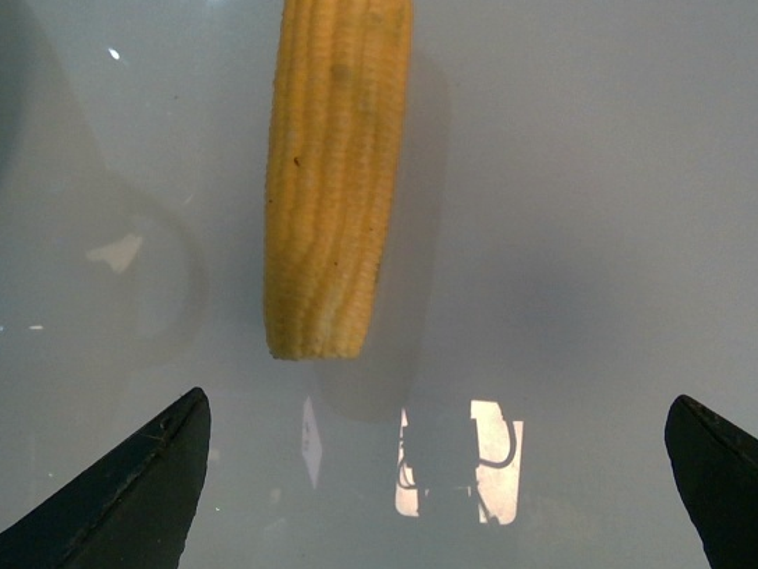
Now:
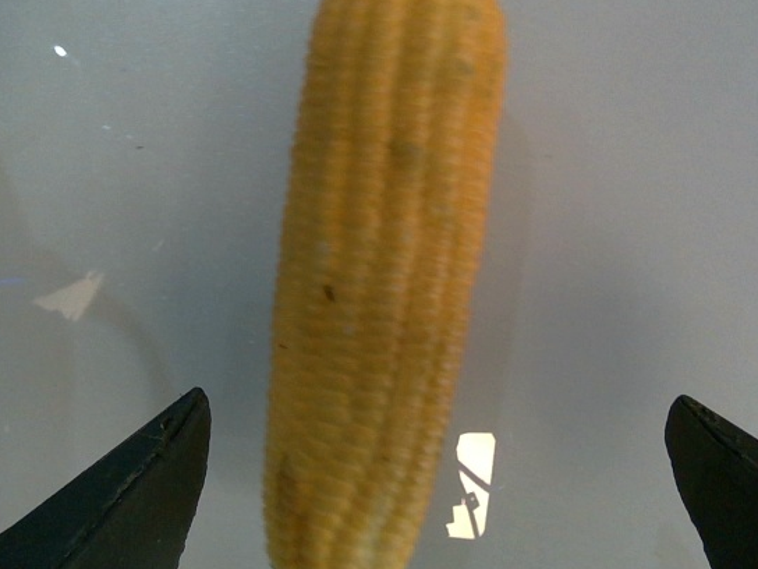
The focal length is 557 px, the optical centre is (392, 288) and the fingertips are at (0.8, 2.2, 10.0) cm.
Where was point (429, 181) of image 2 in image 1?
[356, 89]
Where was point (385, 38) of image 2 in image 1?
[325, 1]
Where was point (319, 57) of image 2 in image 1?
[286, 19]
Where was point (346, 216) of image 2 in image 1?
[304, 113]
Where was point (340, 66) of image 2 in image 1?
[298, 22]
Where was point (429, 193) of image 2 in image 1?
[356, 96]
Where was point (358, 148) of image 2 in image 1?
[310, 71]
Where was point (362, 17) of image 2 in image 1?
out of view
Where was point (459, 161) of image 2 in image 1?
[376, 77]
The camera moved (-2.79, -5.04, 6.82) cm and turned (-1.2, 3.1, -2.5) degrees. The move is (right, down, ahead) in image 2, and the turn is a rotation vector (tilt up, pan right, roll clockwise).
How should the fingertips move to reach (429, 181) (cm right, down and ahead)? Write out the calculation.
In image 1: (356, 89)
Lens distortion: small
Without the rotation = (356, 89) rotated by (1.2, -3.1, 2.5) degrees = (334, 73)
Disparity in y = 73 - 181 = -108 px
Pixels from centre = 73 - 288 = -215 px
Depth = (focal length * move down - pixels from centre * move ahead) / disparity = (557 * (-5.04) - (-215) * 6.82) / (-108) = (-2807.28 - (-1466.3)) / (-108) = -1340.98 / (-108) = 12.4 cm
Right of the camera = (x - centre x) * depth / focal length = (429 - 392) * 12.4 / 557 = 0.8 cm
Down from the camera = (y - centre y) * depth / focal length = (181 - 288) * 12.4 / 557 = -2.4 cm
From the fingertips = (right, down, depth) - fingertips = (0.8, -2.4, 12.4) - (0.8, 2.2, 10.0) = (0.0, -4.6, 2.4) cm
Between the fingers? no
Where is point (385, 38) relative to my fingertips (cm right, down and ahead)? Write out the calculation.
In image 1: (325, 1)
Lens distortion: small
Without the rotation = (325, 1) rotated by (1.2, -3.1, 2.5) degrees = (306, -20)
Disparity in x = 306 - 385 = -79 px
Pixels from centre = 306 - 392 = -86 px
Depth = (focal length * move right - pixels from centre * move ahead) / disparity = (557 * (-2.79) - (-86) * 6.82) / (-79) = (-1554.03 - (-586.52)) / (-79) = -967.51 / (-79) = 12.2 cm
Right of the camera = (x - centre x) * depth / focal length = (385 - 392) * 12.2 / 557 = -0.2 cm
Down from the camera = (y - centre y) * depth / focal length = (38 - 288) * 12.2 / 557 = -5.5 cm
From the fingertips = (right, down, depth) - fingertips = (-0.2, -5.5, 12.2) - (0.8, 2.2, 10.0) = (-1.0, -7.7, 2.2) cm
Between the fingers? no
